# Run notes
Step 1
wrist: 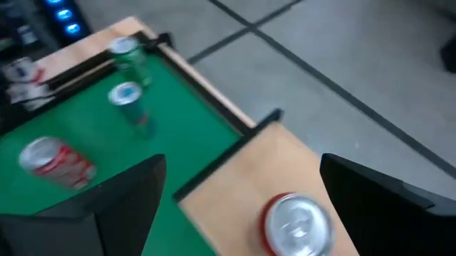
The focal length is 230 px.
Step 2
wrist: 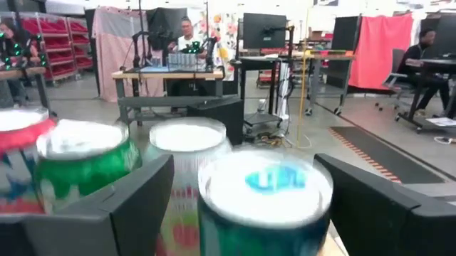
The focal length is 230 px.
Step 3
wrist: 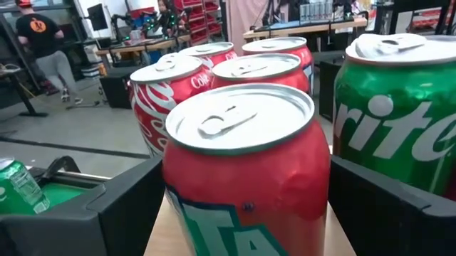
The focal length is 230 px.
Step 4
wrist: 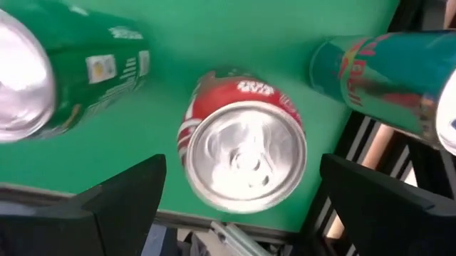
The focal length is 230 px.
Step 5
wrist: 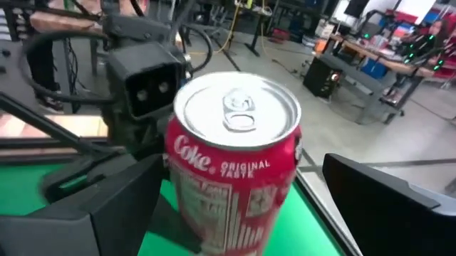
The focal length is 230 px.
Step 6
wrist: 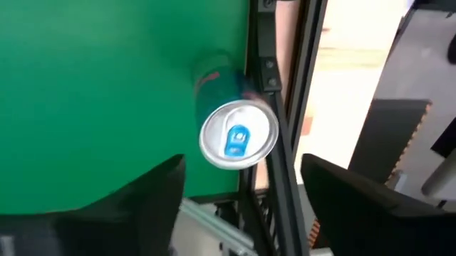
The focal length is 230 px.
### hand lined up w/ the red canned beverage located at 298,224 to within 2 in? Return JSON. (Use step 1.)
{"answer": false}

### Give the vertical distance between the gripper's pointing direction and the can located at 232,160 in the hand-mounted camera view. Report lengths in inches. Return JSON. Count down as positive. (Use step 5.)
{"down_in": -0.3}

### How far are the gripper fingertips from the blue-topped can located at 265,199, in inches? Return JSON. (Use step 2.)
{"answer_in": 1.2}

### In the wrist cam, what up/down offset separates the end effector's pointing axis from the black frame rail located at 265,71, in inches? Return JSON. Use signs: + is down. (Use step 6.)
{"down_in": -1.1}

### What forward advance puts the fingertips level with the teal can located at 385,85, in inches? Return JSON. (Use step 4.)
{"answer_in": 0.6}

